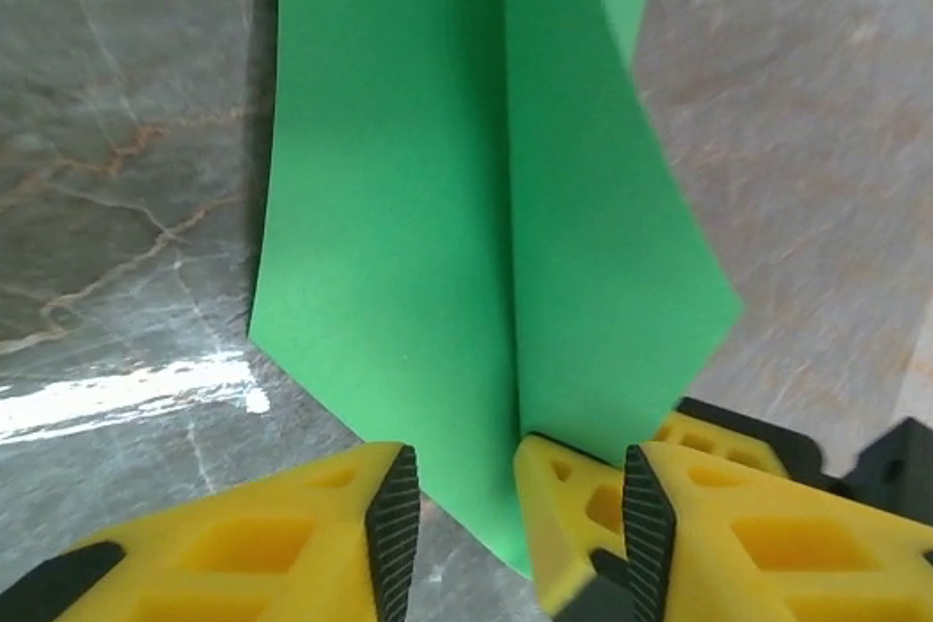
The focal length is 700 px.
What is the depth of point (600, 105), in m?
0.119
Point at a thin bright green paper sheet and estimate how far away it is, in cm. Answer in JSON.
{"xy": [490, 270], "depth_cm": 16.1}
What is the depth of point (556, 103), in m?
0.125
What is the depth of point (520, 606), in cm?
22.4
